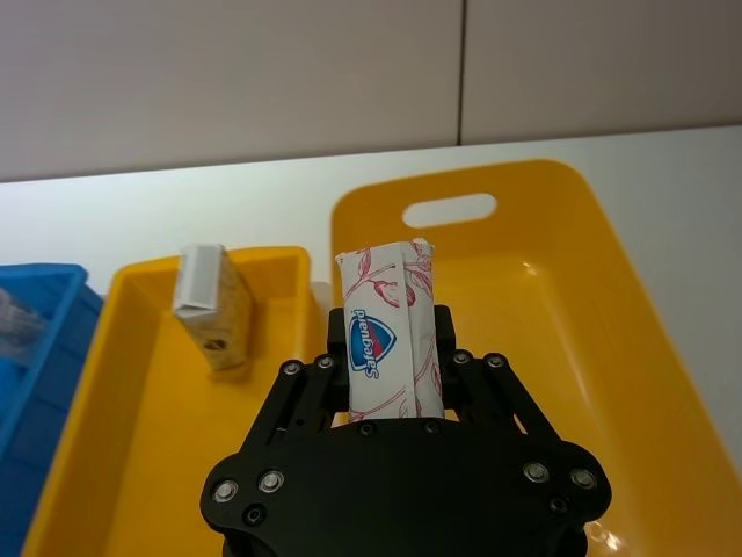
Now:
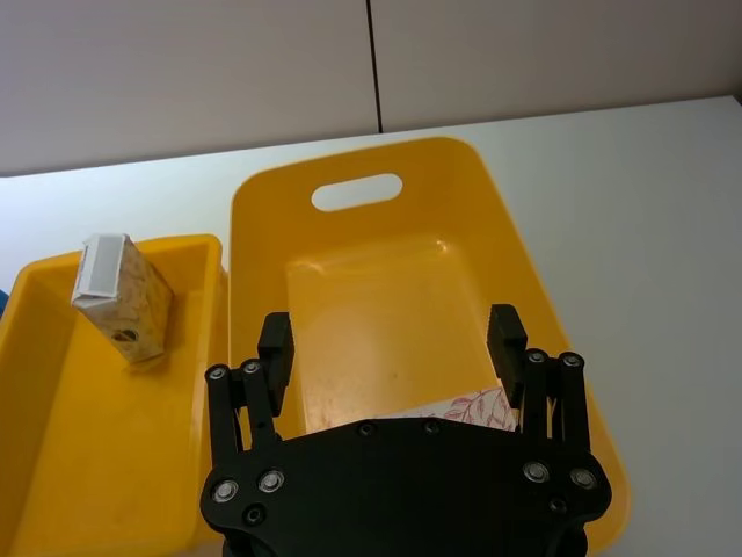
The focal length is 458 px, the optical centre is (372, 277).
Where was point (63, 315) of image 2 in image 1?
[150, 317]
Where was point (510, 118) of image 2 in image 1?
[599, 135]
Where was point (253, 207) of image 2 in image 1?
[346, 222]
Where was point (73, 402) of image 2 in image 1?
[159, 404]
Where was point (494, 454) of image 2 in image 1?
on the gripper
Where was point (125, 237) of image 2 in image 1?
[221, 247]
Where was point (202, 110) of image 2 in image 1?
[287, 118]
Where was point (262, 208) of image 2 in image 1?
[354, 223]
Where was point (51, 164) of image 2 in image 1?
[137, 165]
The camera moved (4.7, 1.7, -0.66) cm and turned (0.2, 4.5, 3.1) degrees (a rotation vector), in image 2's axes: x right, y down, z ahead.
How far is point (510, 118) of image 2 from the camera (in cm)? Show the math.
Same point in image 1: (599, 135)
Lens distortion: small
With the camera's turn undone = (599, 135) rotated by (-0.2, -4.5, -3.1) degrees = (548, 131)
Parallax in x = 548 - 510 = 38 px
Pixels from centre = 548 - 372 = 176 px
Depth = (focal length × move right - pixels from centre × move ahead) / parallax = (458 × 4.7 - 176 × (-0.66)) / 38 = (2152.6 - (-116.16)) / 38 = 2268.76 / 38 = 59.7 cm
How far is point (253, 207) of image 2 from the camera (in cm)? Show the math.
Same point in image 1: (346, 222)
Lens distortion: small
With the camera's turn undone = (346, 222) rotated by (-0.2, -4.5, -3.1) degrees = (307, 226)
Parallax in x = 307 - 253 = 54 px
Pixels from centre = 307 - 372 = -65 px
Depth = (focal length × move right - pixels from centre × move ahead) / parallax = (458 × 4.7 - (-65) × (-0.66)) / 54 = (2152.6 - 42.9) / 54 = 2109.7 / 54 = 39.1 cm
